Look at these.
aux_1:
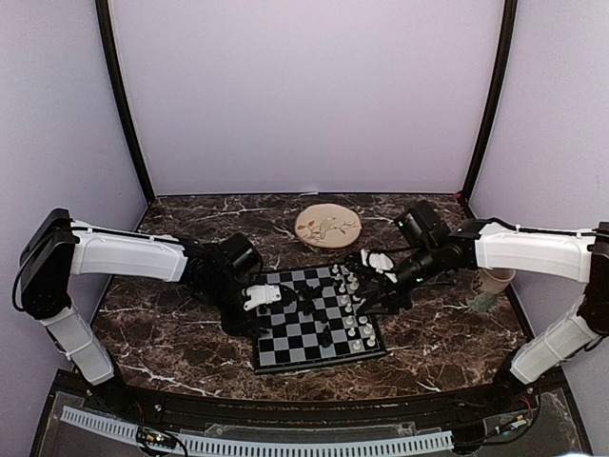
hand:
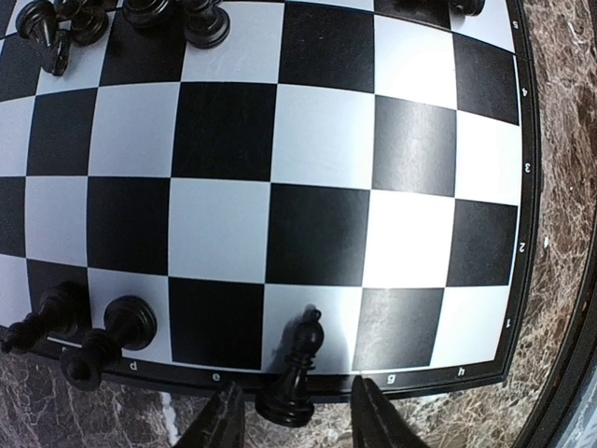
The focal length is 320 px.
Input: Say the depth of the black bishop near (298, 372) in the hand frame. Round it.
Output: Around 9 centimeters.
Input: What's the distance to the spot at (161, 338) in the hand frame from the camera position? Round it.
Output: Maybe 10 centimeters.
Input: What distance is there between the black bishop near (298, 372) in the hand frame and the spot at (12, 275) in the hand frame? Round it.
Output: Best guess: 12 centimeters.
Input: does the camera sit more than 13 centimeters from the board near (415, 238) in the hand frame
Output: No.
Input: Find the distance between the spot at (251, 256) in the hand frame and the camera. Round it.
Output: The depth is 10 centimeters.
